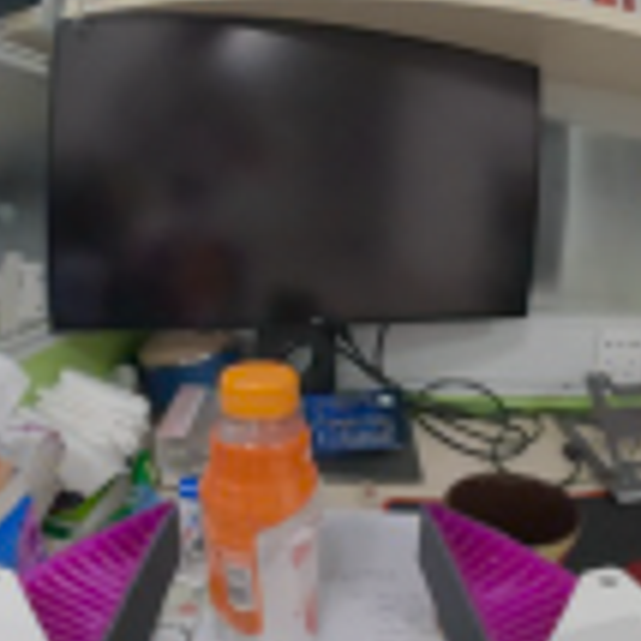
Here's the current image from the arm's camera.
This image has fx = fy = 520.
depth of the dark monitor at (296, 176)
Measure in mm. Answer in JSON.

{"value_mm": 465}

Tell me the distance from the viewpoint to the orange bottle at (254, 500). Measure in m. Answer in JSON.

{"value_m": 0.224}

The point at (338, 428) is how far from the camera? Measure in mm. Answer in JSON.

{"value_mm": 559}

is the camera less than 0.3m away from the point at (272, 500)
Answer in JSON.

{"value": true}

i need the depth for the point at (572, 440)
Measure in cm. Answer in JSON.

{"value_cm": 58.5}

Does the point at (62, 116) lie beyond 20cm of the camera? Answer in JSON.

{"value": true}

